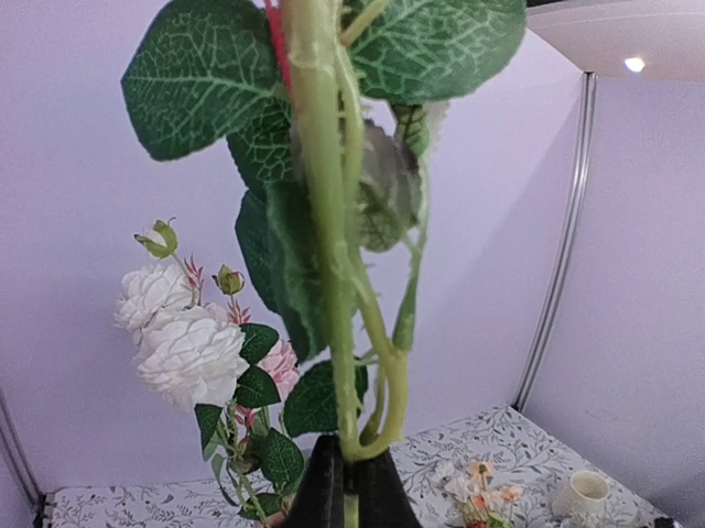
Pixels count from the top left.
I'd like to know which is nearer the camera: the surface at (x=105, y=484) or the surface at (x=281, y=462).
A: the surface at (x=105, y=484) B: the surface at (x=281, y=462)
B
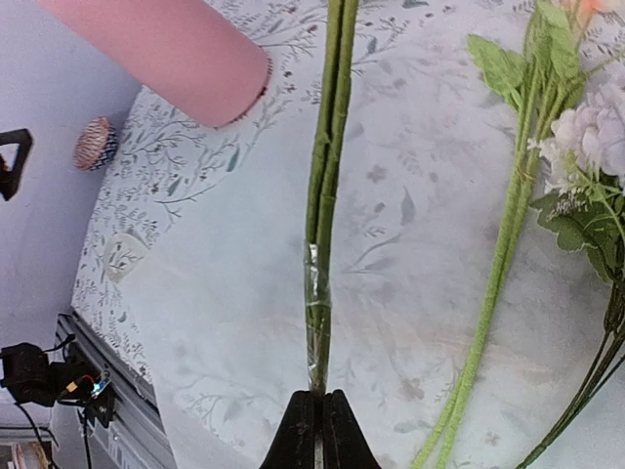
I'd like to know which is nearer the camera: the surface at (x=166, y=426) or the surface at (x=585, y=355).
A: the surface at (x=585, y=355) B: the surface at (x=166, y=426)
A
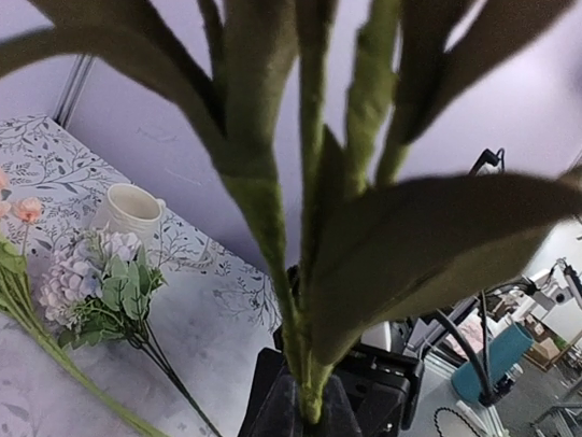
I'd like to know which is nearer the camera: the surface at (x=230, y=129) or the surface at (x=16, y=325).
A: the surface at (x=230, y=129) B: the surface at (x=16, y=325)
A
